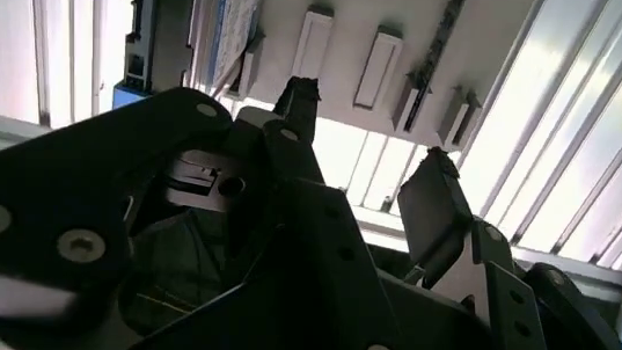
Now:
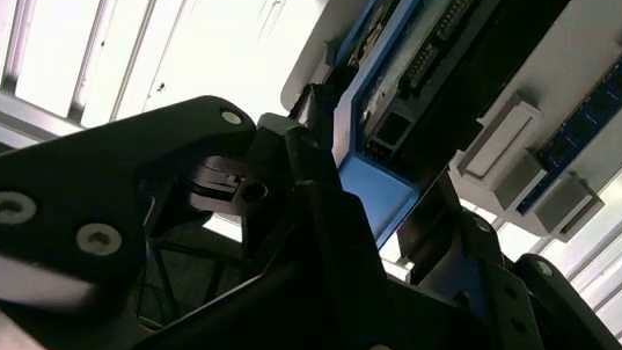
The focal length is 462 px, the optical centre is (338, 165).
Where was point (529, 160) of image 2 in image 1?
[408, 84]
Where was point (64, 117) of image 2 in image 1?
[36, 124]
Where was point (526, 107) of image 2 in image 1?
[386, 37]
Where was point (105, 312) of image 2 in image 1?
on the gripper
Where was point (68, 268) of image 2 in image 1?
on the gripper
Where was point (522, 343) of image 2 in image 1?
on the gripper
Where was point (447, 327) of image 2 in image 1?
on the gripper
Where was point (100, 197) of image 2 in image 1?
on the gripper
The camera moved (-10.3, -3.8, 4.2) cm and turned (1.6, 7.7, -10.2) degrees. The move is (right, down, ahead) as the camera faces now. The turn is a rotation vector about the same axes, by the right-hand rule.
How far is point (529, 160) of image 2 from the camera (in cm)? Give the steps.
Match in image 1: (408, 84)
Lens distortion: small
Without the rotation = (408, 84) rotated by (-1.6, -7.7, 10.2) degrees = (357, 106)
Disparity in x = 357 - 529 = -172 px
Pixels from centre = 357 - 338 = 19 px
Depth = (focal length · move right - pixels from centre · move ahead) / disparity = (462 · (-10.3) - 19 · 4.2) / (-172) = (-4758.6 - 79.8) / (-172) = -4838.4 / (-172) = 28.1 cm
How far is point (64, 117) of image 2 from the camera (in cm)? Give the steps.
Match in image 1: (36, 124)
Lens distortion: small
Without the rotation = (36, 124) rotated by (-1.6, -7.7, 10.2) degrees = (-47, 69)
Disparity in x = -47 - 64 = -111 px
Pixels from centre = -47 - 338 = -385 px
Depth = (focal length · move right - pixels from centre · move ahead) / disparity = (462 · (-10.3) - (-385) · 4.2) / (-111) = (-4758.6 - (-1617)) / (-111) = -3141.6 / (-111) = 28.3 cm
